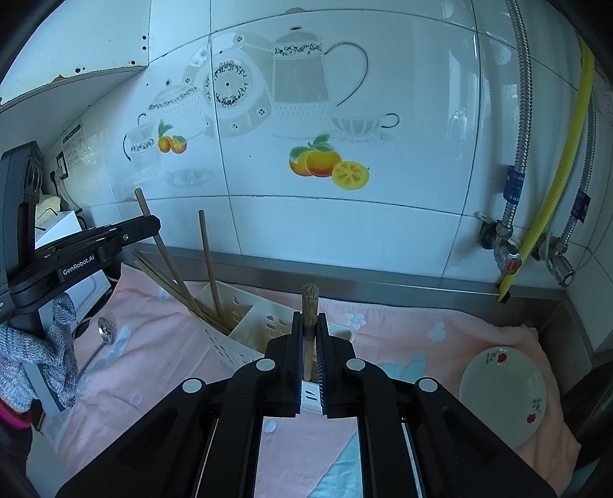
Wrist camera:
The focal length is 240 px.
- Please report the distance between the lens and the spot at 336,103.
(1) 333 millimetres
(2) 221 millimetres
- 2
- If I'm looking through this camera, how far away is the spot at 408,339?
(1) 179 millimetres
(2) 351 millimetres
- 2
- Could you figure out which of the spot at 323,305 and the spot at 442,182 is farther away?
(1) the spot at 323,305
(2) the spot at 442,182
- 1
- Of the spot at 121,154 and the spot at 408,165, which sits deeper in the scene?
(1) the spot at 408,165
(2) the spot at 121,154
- 2
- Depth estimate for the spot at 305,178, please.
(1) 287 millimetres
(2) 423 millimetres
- 1
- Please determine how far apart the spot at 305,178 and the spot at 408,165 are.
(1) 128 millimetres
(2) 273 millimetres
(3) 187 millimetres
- 1
